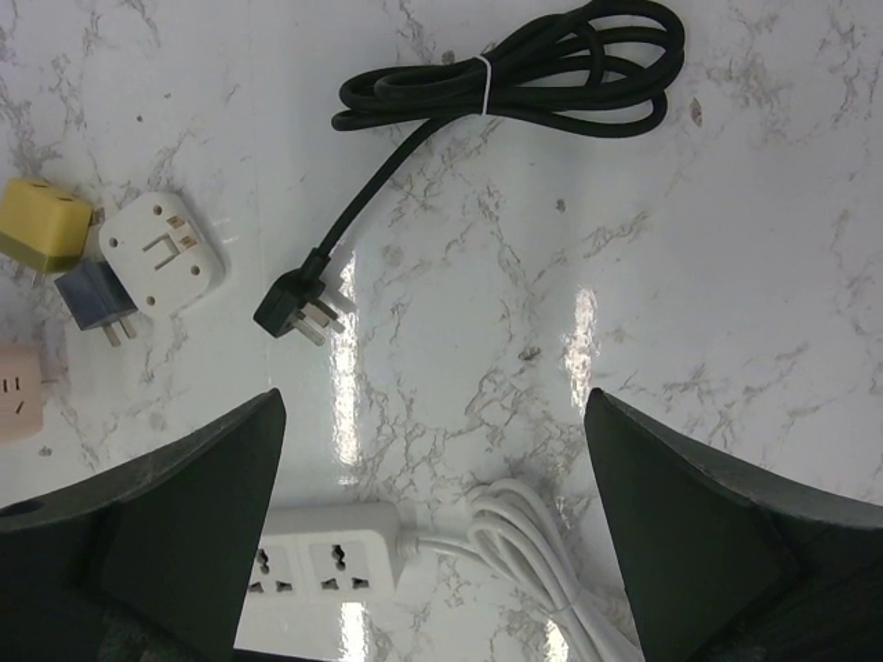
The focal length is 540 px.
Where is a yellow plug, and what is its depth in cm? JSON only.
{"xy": [44, 221], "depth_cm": 30.7}
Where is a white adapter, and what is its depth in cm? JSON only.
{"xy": [160, 258], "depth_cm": 31.3}
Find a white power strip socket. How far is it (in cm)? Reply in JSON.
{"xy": [329, 552], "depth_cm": 31.9}
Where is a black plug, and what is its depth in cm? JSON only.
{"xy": [293, 304], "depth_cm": 28.7}
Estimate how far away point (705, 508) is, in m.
0.083
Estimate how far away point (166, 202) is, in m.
0.308
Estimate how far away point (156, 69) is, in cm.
30.8
